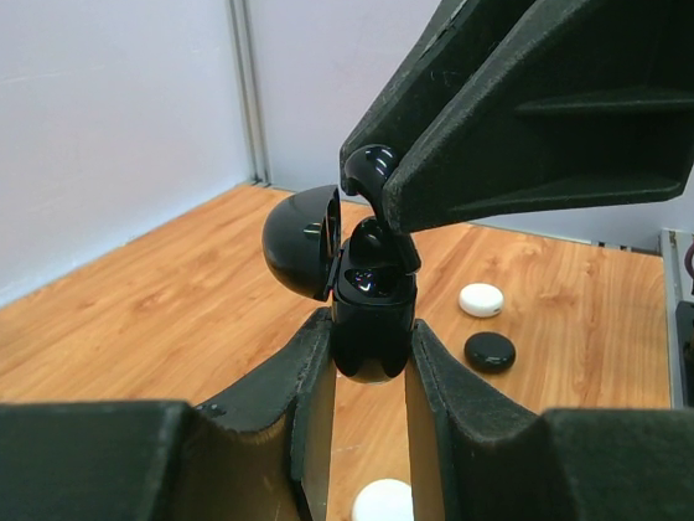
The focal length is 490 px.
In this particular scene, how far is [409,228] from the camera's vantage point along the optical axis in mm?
105

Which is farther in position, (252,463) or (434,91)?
(434,91)

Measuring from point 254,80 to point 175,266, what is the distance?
0.428 metres

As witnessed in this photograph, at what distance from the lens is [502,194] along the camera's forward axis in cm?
11.1

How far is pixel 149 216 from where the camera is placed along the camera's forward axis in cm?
79.4

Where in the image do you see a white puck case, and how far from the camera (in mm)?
(384, 515), 315 mm

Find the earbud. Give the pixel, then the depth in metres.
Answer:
(368, 163), 0.114 metres

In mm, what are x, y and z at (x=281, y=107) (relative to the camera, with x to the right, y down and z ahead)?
(-121, -288, 918)

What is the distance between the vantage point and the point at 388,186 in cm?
10.2

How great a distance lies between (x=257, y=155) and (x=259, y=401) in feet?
3.089

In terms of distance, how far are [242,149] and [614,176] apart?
0.905m

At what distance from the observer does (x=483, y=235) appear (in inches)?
27.62

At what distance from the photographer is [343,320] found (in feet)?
0.364

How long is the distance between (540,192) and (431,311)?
17.29 inches

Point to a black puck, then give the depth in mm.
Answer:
(490,352), 448 mm

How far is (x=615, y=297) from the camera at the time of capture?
54.6 centimetres

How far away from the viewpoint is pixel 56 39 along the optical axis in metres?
0.617

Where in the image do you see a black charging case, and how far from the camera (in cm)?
(372, 315), 10.8 cm

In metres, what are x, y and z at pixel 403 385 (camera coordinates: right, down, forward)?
(0.052, 0.115, 0.445)

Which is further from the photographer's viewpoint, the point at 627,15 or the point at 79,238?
the point at 79,238

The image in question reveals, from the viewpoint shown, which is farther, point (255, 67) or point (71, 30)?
point (255, 67)
